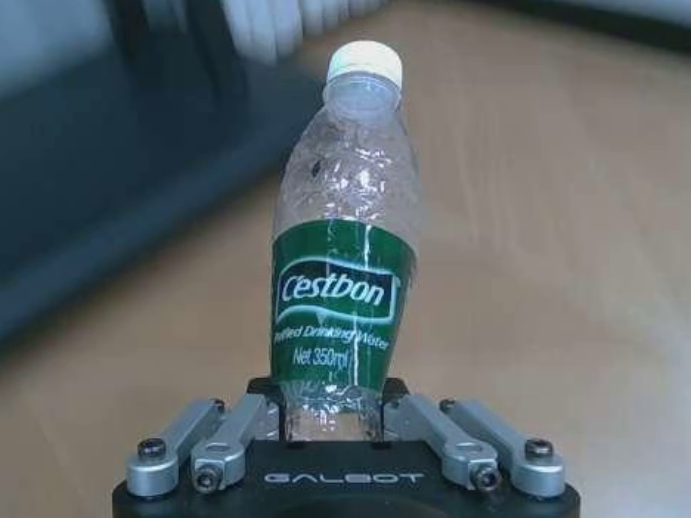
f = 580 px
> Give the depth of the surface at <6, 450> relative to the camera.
0.37 m
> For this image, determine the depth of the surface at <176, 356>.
0.42 m
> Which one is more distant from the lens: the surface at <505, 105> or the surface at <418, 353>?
the surface at <505, 105>
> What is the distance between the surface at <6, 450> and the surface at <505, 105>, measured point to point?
0.55 m
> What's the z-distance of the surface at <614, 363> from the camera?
0.41 m
